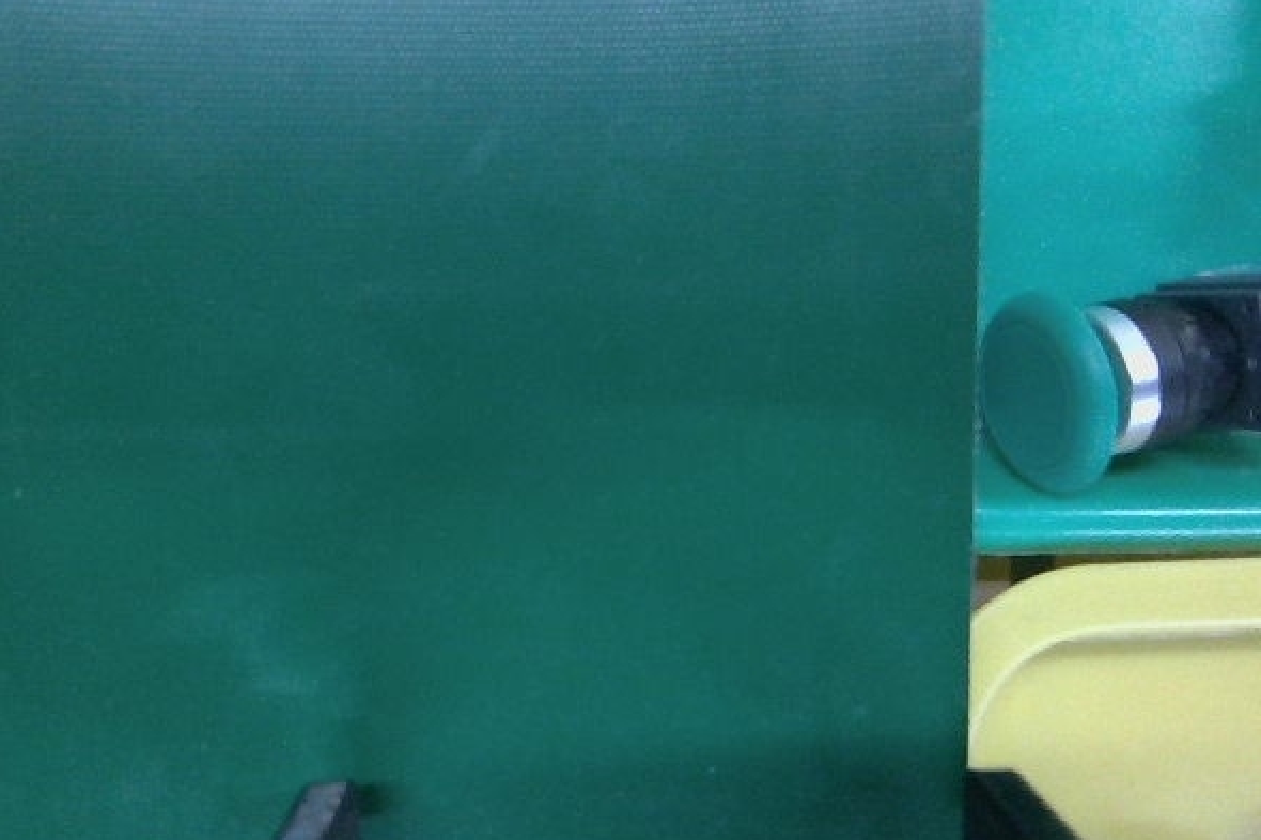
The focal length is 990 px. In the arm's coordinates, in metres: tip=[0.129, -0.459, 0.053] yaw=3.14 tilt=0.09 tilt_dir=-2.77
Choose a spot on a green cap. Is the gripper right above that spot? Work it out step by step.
Green cap: pixel (1050, 392)
Going straight down, the gripper lands at: (654, 798)
Offset right in the picture ~ 0.078 m
Offset up in the picture ~ 0.063 m
Picture right, in the arm's axes = (cos(yaw), sin(yaw)) = (cos(3.14), sin(3.14)) = (-1.000, 0.002)
Picture up, in the arm's axes = (-sin(yaw), cos(yaw)) = (-0.002, -1.000)
Move = offset right * picture right + offset up * picture up = 0.078 * (-1.000, 0.002) + 0.063 * (-0.002, -1.000) = (-0.078, -0.063) m
Target = tip + move = (0.129, -0.459) + (-0.078, -0.063) = (0.051, -0.522) m
Distance to move = sqrt((-0.078)**2 + (-0.063)**2) = 0.100 m
Lined up (within 0.02 m)? 0.100 >= 0.02, so no
